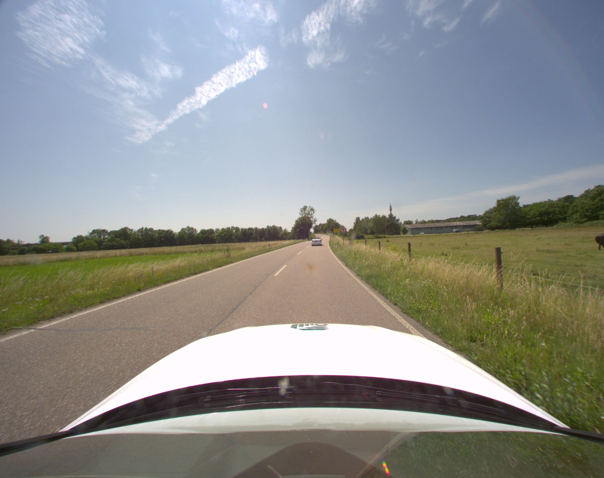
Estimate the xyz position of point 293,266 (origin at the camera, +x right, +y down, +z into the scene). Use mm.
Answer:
(-667, 1539, 12341)

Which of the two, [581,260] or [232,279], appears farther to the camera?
[581,260]

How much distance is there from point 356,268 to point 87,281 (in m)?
10.3

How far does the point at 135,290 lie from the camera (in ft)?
22.0

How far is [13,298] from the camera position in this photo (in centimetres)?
571

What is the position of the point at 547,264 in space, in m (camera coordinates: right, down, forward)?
(13.36, 1.47, 12.51)

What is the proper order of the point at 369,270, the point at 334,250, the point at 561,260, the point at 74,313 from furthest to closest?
the point at 334,250 > the point at 561,260 > the point at 369,270 > the point at 74,313

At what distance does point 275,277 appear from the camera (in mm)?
8927

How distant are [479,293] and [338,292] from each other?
3394 mm

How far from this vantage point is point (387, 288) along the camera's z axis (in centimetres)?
593

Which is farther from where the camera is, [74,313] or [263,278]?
[263,278]

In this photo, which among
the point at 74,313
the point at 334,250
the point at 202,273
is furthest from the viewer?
the point at 334,250

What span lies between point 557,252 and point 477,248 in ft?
22.8

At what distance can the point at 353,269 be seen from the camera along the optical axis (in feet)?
34.9

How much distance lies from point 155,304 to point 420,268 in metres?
8.33

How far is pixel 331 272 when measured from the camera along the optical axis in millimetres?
10200

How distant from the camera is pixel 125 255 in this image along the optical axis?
135 feet

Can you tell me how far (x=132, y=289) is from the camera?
666 centimetres

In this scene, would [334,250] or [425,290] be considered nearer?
[425,290]

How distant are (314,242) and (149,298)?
31.0 m

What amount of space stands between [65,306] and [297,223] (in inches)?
2845

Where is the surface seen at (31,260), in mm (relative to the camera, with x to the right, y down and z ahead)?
(-43774, 3531, 36032)

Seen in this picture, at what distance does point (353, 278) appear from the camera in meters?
8.49
